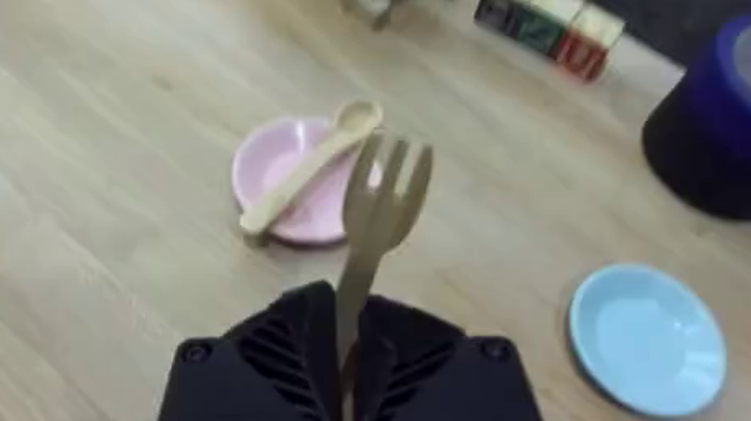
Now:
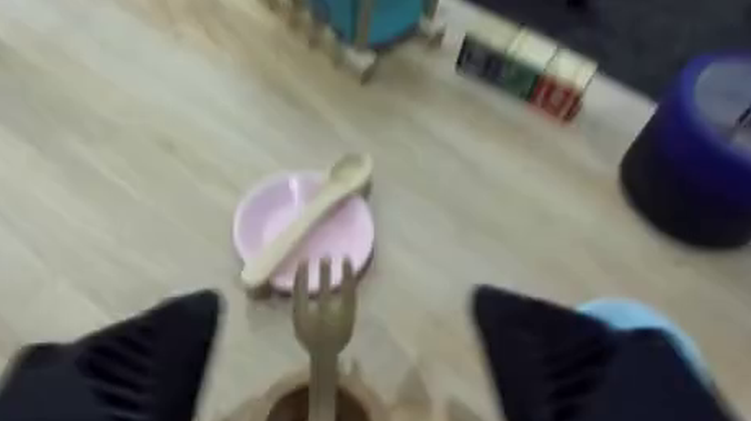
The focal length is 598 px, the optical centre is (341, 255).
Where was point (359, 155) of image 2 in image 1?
[370, 103]
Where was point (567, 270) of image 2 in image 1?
[583, 234]
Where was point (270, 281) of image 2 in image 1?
[269, 229]
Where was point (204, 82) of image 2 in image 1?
[206, 17]
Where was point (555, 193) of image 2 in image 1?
[574, 154]
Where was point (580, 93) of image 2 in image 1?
[606, 51]
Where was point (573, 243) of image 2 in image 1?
[591, 207]
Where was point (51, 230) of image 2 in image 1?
[35, 165]
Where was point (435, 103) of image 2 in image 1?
[451, 54]
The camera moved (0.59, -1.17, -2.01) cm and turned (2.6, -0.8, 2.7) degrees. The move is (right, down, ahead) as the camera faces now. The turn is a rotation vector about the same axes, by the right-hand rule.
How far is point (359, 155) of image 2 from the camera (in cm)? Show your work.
Match in image 1: (370, 103)
Lens distortion: small
Without the rotation = (370, 103) rotated by (-2.6, 0.8, -2.7) degrees = (372, 130)
Parallax in y = 130 - 155 = -25 px
Pixels from centre = 130 - 255 = -125 px
Depth = (focal length * move down - pixels from centre * move ahead) / parallax = (598 * (-1.17) - (-125) * (-2.01)) / (-25) = (-699.66 - 251.25) / (-25) = -950.91 / (-25) = 38.0 cm
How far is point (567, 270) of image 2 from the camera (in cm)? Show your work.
Match in image 1: (583, 234)
Lens distortion: small
Without the rotation = (583, 234) rotated by (-2.6, 0.8, -2.7) degrees = (592, 249)
Parallax in x = 592 - 567 = 25 px
Pixels from centre = 592 - 341 = 251 px
Depth = (focal length * move right - pixels from centre * move ahead) / parallax = (598 * 0.59 - 251 * (-2.01)) / 25 = (352.82 - (-504.51)) / 25 = 857.33 / 25 = 34.3 cm
